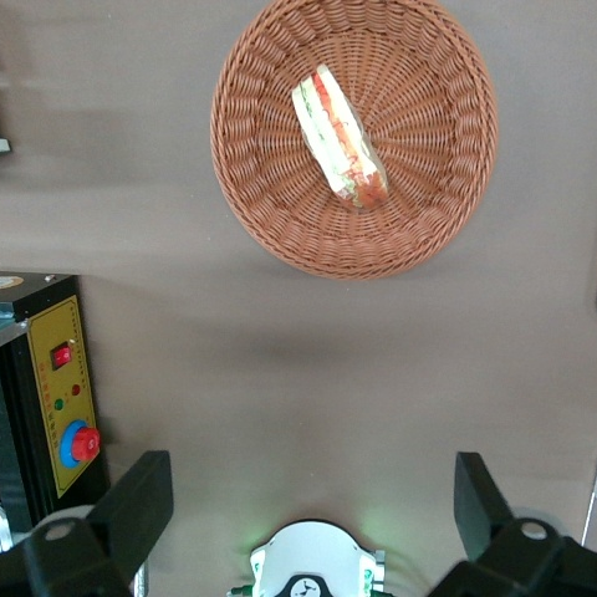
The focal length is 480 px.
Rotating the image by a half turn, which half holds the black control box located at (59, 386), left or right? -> right
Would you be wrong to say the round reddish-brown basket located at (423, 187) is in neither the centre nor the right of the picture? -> yes
